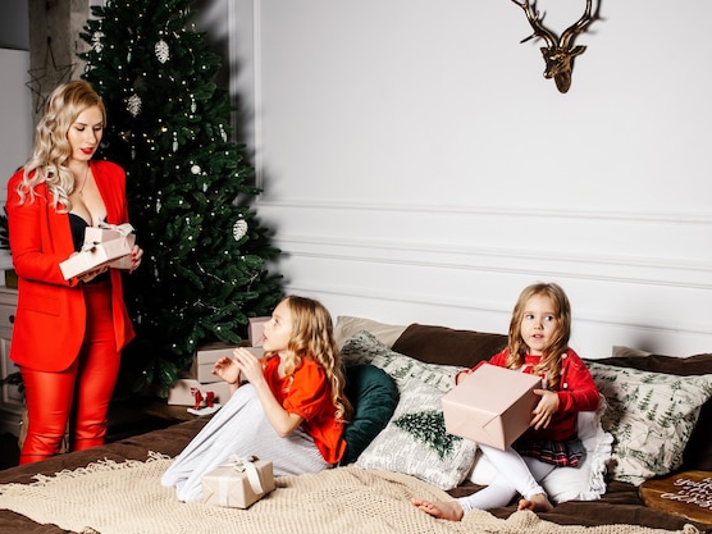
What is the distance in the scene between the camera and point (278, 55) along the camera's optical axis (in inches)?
185

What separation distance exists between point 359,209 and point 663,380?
177 cm

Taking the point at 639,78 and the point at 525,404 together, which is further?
the point at 639,78

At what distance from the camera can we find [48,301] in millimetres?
3608

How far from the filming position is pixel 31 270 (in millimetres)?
3535

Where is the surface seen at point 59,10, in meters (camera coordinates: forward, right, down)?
(5.17, -1.65, -1.43)

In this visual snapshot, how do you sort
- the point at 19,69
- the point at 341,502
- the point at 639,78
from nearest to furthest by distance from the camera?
the point at 341,502 → the point at 639,78 → the point at 19,69

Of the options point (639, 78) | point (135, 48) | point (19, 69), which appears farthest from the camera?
point (19, 69)

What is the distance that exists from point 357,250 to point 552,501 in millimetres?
1831

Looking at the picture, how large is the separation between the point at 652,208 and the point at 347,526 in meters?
1.82

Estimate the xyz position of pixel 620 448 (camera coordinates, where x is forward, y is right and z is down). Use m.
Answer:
(3.01, 0.86, 0.59)

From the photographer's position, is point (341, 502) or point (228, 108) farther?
point (228, 108)

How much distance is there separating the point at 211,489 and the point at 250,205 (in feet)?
7.91

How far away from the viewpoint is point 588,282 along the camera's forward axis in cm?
369

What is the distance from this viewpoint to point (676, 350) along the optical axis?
3521 millimetres

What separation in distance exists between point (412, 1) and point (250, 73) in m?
1.05

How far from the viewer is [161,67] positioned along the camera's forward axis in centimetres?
424

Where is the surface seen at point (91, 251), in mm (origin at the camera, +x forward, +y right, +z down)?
(3419, -973, -57)

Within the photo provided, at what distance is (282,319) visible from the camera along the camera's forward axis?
10.1ft

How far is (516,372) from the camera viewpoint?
9.28 feet

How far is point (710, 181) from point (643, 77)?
0.47m

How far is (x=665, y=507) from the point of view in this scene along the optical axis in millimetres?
2702

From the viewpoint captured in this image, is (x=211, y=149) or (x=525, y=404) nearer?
(x=525, y=404)
